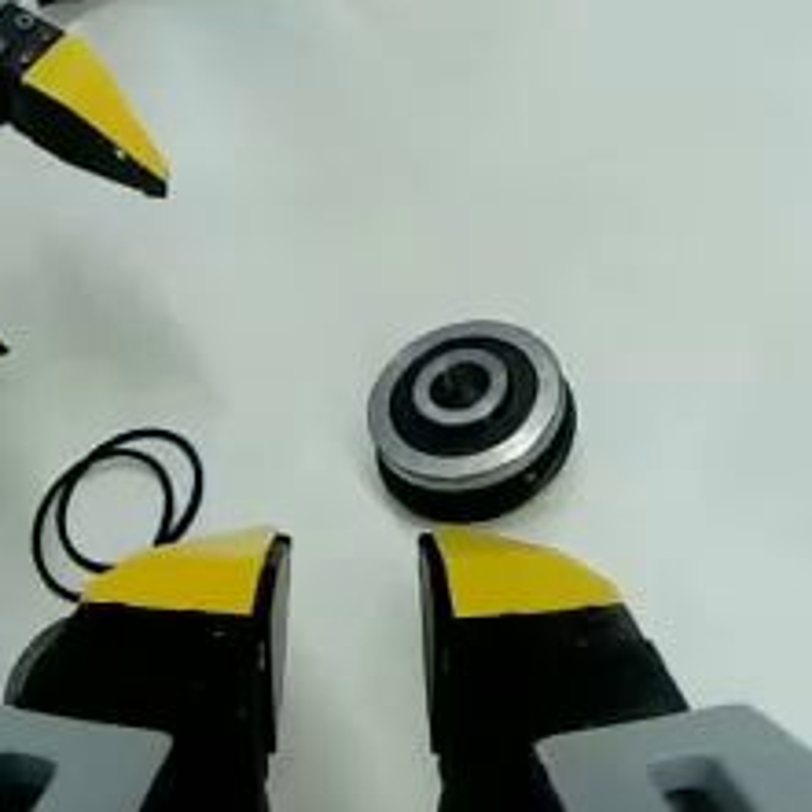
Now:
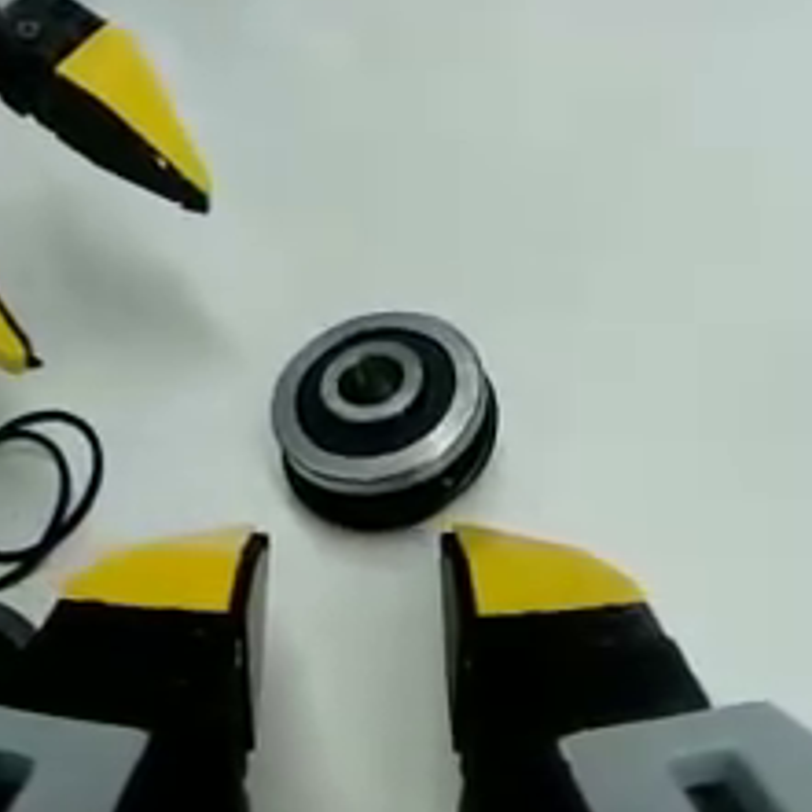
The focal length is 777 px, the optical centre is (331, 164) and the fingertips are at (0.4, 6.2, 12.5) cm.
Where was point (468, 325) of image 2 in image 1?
[540, 330]
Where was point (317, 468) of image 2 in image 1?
[412, 468]
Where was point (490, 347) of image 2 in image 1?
[562, 350]
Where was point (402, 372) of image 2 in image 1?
[487, 378]
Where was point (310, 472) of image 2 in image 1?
[405, 472]
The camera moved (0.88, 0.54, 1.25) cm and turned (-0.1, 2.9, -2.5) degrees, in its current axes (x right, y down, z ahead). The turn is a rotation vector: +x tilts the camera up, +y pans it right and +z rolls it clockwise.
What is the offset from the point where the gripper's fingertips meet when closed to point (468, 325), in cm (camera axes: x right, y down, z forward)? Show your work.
Match in image 1: (540, 330)
Lens distortion: too large to triangulate
Depth by eye ≈ 17.4 cm
Right of the camera = (x − centre x) × depth ÷ focal length = (468 − 331) × 17.4 ÷ 777 = 3.1 cm
Down from the camera = (y − centre y) × depth ÷ focal length = (325 − 164) × 17.4 ÷ 777 = 3.6 cm
From the fingertips = (right, down, depth) − fingertips = (3.1, 3.6, 17.4) − (0.4, 6.2, 12.5) = (2.7, -2.6, 4.9) cm
Between the fingers? no
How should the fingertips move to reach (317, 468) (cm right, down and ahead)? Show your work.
Match in image 1: (412, 468)
Lens distortion: too large to triangulate
Depth by eye ≈ 13.2 cm
Right of the camera ≈ -0.2 cm
Down from the camera ≈ 5.5 cm
From the fingertips = (right, down, depth) − fingertips = (-0.2, 5.5, 13.2) − (0.4, 6.2, 12.5) = (-0.6, -0.7, 0.7) cm
Between the fingers? maybe
